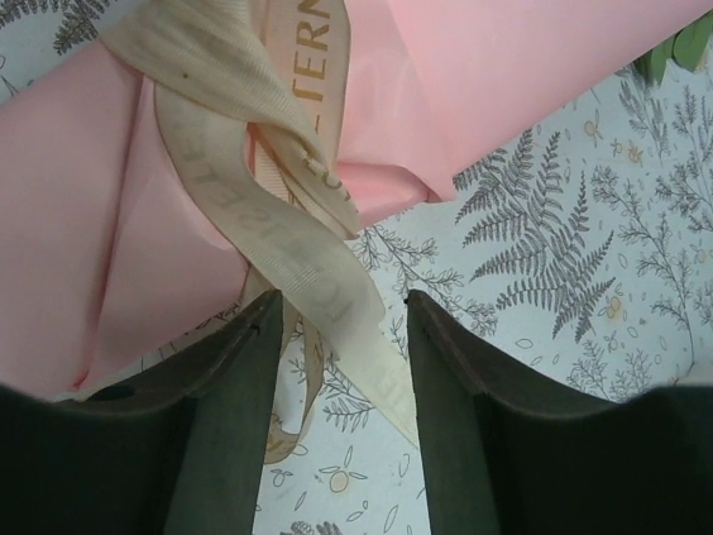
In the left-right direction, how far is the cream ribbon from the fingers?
0.029m to the left

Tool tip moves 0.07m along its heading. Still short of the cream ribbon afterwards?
No

